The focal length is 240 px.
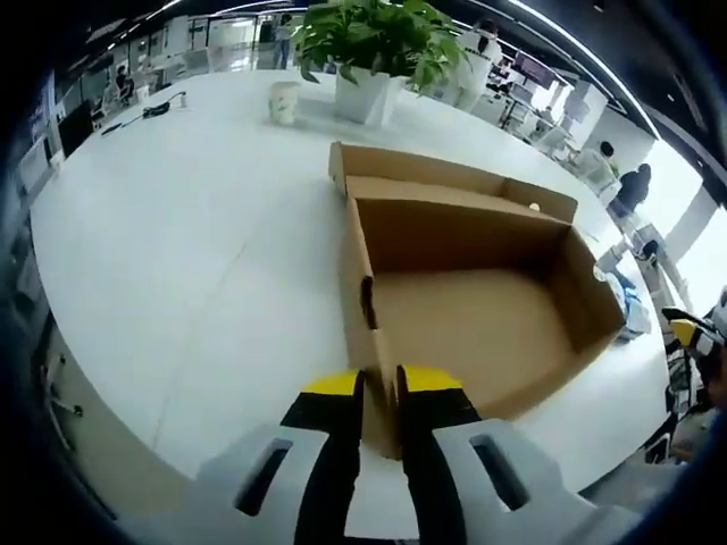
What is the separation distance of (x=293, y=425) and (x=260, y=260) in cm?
17.9

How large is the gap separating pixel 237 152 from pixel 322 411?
39.0cm

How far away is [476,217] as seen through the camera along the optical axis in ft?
0.648

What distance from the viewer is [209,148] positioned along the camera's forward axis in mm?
312

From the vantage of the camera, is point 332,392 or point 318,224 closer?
point 332,392

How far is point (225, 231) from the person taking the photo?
0.223 meters

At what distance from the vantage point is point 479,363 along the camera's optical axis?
0.608 ft

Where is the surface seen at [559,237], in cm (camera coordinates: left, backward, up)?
(-24.4, -24.6, 3.4)

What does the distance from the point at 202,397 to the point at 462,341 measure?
22.6 centimetres

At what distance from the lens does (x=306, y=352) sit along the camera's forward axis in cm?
17.4

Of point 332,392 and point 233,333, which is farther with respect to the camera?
point 233,333

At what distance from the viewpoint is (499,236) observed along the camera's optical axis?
225mm

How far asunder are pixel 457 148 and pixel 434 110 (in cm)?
31.9

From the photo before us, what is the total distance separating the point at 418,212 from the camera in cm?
18.1

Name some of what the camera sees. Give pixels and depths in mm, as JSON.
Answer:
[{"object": "white table", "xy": [193, 273], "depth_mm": 186}, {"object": "open shoe box", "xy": [477, 329], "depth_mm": 209}]

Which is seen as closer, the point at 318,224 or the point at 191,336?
the point at 191,336

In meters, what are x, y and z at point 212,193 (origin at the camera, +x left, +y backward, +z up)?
(0.208, -0.251, 0.091)

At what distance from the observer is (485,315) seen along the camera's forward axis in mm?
223
